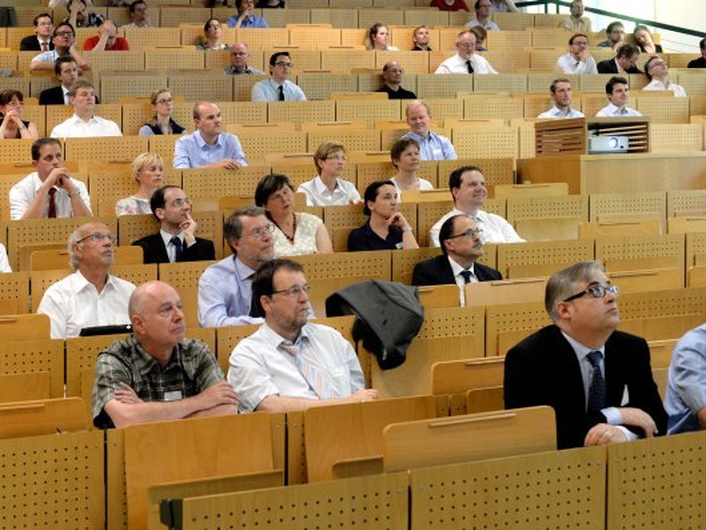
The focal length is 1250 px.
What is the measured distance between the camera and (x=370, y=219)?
6.40 m

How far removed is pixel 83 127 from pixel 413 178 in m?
2.45

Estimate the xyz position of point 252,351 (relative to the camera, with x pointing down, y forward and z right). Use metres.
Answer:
(0.29, 4.22, -0.34)

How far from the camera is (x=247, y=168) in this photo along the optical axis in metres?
7.43

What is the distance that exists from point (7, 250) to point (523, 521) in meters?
3.80

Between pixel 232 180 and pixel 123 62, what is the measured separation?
3.09 m

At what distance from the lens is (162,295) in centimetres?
400

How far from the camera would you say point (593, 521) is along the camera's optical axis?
9.97 ft

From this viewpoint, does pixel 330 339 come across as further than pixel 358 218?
No

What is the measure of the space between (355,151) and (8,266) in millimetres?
3041

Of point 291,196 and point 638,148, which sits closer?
point 291,196

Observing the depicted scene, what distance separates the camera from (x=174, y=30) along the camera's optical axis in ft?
36.5

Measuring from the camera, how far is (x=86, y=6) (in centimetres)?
1140

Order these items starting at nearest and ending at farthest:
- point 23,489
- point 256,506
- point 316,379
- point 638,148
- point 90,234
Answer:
point 256,506 < point 23,489 < point 316,379 < point 90,234 < point 638,148

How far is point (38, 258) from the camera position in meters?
5.58

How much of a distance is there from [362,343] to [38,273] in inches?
59.7

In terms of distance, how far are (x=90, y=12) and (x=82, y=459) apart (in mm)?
8818

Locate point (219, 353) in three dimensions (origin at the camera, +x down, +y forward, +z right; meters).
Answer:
(0.31, 4.46, -0.48)

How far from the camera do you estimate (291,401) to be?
4.09 meters

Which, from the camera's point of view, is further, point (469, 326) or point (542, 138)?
point (542, 138)

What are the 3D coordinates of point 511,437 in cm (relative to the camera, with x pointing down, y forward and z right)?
(44, 319, 40)

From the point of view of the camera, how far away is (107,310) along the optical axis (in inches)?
197

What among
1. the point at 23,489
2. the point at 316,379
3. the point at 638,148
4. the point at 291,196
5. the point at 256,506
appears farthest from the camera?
the point at 638,148
